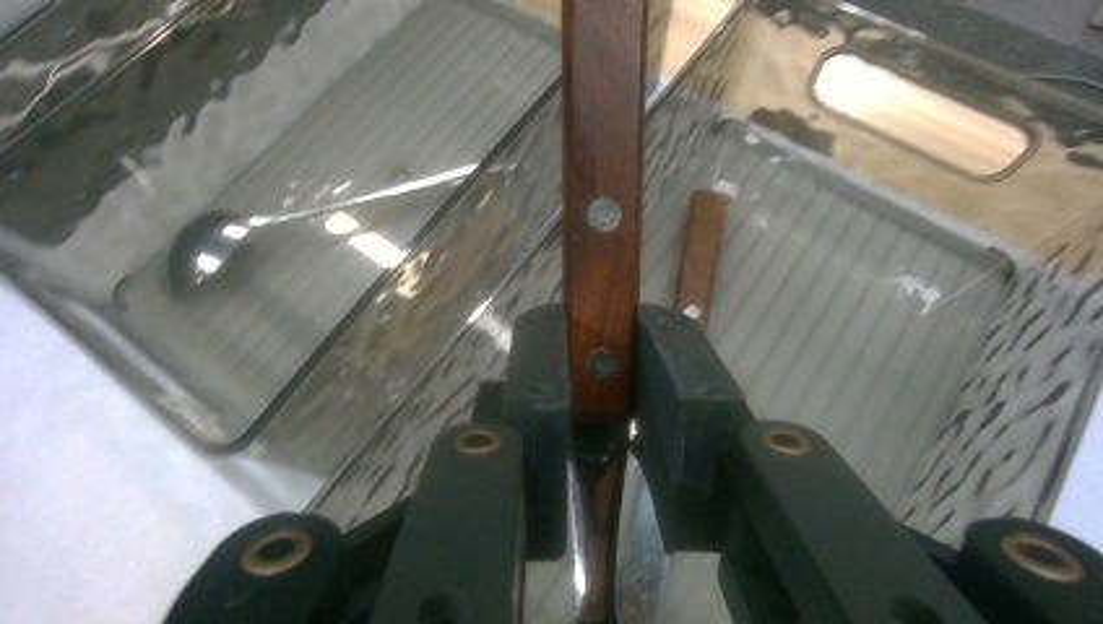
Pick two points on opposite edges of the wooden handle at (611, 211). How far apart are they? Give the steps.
Actual span: about 1.1 cm
Edge pixels: (565, 211), (641, 211)
Span in pixels = 641 - 565 = 76 px
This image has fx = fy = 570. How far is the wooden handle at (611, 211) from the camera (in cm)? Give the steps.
Depth = focal length * actual span / span in pixels = 570 * 1.1 / 76 = 8.2 cm
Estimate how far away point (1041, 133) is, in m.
0.205
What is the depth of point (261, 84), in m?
0.273
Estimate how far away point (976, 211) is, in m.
0.243
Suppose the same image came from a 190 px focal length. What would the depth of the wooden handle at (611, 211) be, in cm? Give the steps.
Depth = focal length * actual span / span in pixels = 190 * 1.1 / 76 = 2.8 cm
